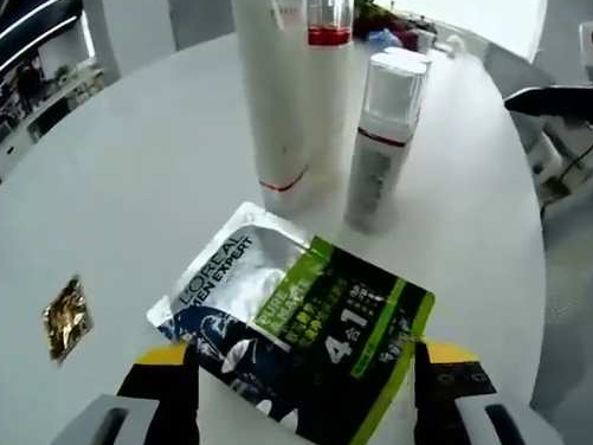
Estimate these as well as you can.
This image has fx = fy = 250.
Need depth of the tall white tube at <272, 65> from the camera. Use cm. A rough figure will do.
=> Approximately 10 cm.
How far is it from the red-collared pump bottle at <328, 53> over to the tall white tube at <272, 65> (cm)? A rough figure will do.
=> It's about 5 cm.
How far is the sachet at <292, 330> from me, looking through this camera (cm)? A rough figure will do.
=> About 14 cm.
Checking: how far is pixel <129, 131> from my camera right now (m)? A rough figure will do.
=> Roughly 0.32 m from the viewpoint.
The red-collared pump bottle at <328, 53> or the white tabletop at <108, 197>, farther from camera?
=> I'd go with the white tabletop.
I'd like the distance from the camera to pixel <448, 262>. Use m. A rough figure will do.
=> 0.16 m, roughly.
